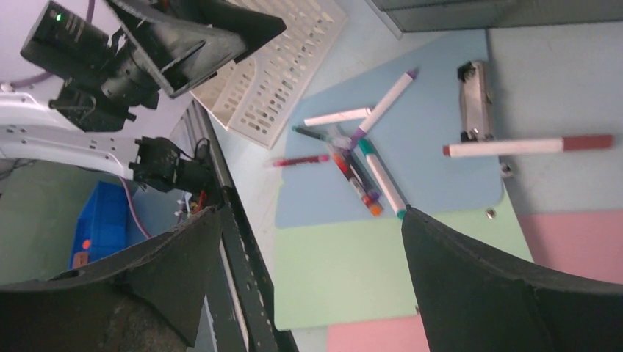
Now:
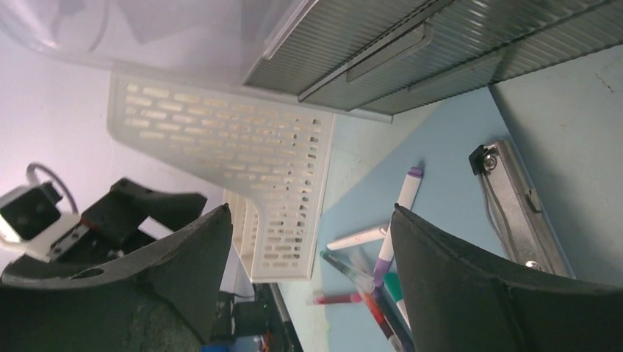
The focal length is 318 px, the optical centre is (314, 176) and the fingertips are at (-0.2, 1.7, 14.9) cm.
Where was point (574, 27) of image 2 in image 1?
out of view
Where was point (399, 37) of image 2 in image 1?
out of view
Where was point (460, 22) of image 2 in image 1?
out of view
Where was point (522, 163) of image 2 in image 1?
[489, 79]
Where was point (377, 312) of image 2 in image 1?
[344, 165]
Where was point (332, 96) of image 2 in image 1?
out of view
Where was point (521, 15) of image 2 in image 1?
out of view
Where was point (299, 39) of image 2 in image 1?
out of view
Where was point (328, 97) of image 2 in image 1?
out of view
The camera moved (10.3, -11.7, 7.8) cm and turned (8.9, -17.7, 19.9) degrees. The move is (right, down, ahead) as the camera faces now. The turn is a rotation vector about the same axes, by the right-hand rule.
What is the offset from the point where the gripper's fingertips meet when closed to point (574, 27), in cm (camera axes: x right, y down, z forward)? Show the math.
In image 1: out of view, so can't triangulate
Estimated depth ≈ 14.2 cm
Right of the camera ≈ 11.8 cm
Down from the camera ≈ -6.7 cm
Offset = (right, down, depth) − fingertips = (11.8, -6.7, 14.2) − (-0.2, 1.7, 14.9) = (12.0, -8.4, -0.7) cm
Is that point where the fingertips would close? no
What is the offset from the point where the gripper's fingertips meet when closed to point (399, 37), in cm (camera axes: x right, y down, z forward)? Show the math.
In image 1: out of view, so can't triangulate
Estimated depth ≈ 15.8 cm
Right of the camera = (x − centre x) × depth ÷ focal length = (399 − 314) × 15.8 ÷ 318 = 4.2 cm
Down from the camera = (y − centre y) × depth ÷ focal length = (37 − 176) × 15.8 ÷ 318 = -6.9 cm
Offset = (right, down, depth) − fingertips = (4.2, -6.9, 15.8) − (-0.2, 1.7, 14.9) = (4.4, -8.6, 0.9) cm
Is that point where the fingertips would close? no
